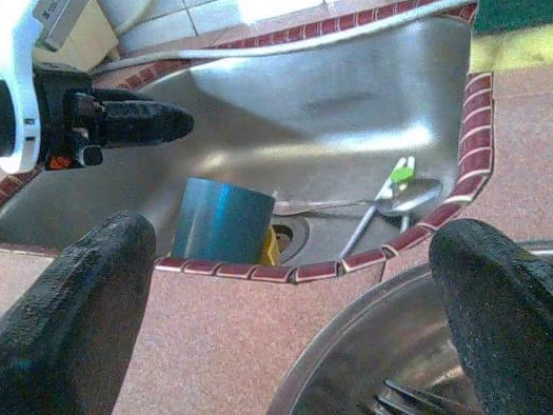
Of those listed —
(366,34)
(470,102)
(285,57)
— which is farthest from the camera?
(285,57)

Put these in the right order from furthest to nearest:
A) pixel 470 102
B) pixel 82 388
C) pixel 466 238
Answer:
pixel 470 102 > pixel 466 238 > pixel 82 388

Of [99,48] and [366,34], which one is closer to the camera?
[366,34]

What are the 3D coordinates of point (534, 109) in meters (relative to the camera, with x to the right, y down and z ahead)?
(0.130, -0.050, 0.222)

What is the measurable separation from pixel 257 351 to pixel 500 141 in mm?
153

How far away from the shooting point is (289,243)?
1.442ft

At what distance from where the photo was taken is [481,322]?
81 millimetres

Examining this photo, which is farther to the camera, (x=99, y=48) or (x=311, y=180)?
(x=99, y=48)

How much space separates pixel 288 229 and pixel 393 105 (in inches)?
6.70

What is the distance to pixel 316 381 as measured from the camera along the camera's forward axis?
0.12m

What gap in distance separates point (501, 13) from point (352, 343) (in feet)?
0.77

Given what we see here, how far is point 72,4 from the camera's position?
0.701 ft

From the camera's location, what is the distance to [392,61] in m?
0.42

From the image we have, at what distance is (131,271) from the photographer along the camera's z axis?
0.262 feet

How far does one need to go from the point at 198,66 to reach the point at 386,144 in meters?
0.24

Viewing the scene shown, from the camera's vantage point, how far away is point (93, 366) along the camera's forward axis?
65 millimetres

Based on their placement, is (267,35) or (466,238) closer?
(466,238)

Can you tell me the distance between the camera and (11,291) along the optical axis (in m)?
0.25

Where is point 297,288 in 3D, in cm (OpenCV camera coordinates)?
(0.9, 3.4, 17.8)

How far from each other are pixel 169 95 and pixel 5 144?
33.6cm

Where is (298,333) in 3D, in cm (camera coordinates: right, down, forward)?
(0.8, 4.8, 16.0)

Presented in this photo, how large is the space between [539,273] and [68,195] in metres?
0.45

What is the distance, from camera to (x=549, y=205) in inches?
6.76
